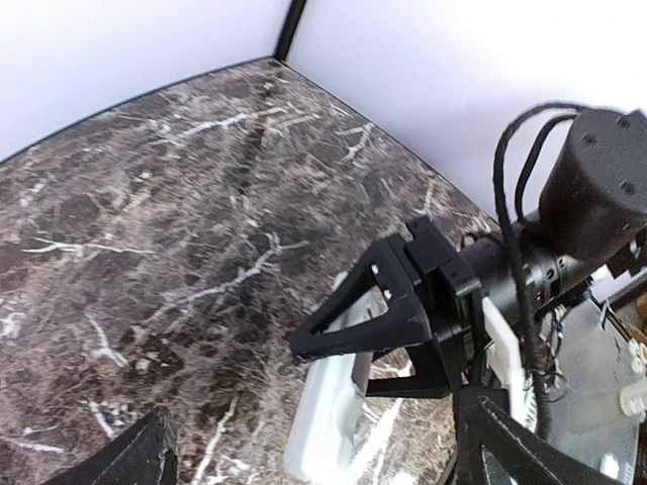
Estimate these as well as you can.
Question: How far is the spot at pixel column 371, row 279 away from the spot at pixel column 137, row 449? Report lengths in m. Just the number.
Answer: 0.148

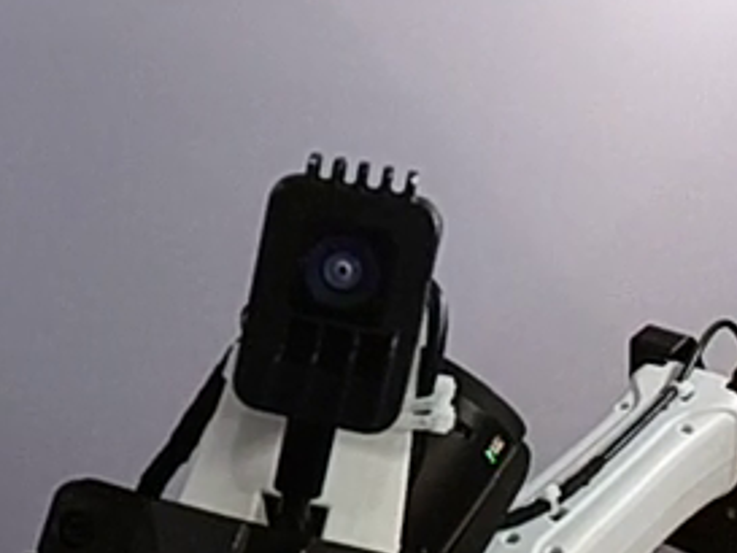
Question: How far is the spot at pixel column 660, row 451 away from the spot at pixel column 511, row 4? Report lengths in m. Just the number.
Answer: 0.454

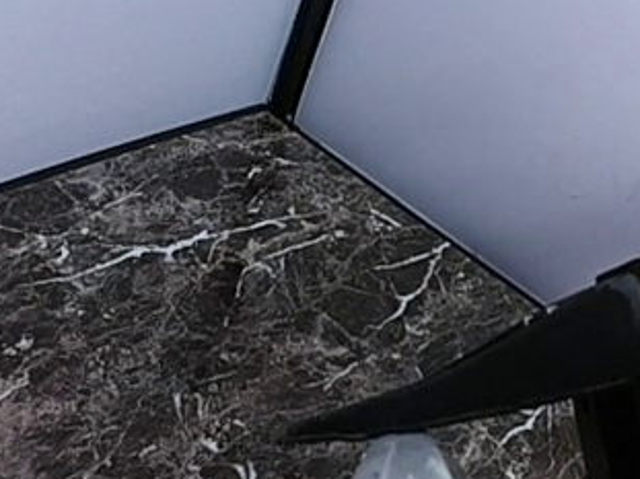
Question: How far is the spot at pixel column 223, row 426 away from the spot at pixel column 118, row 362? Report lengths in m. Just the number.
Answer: 0.096

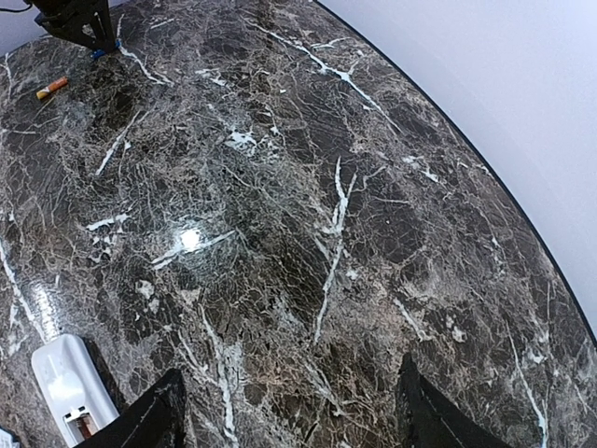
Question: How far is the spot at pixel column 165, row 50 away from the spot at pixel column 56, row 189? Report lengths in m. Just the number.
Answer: 0.221

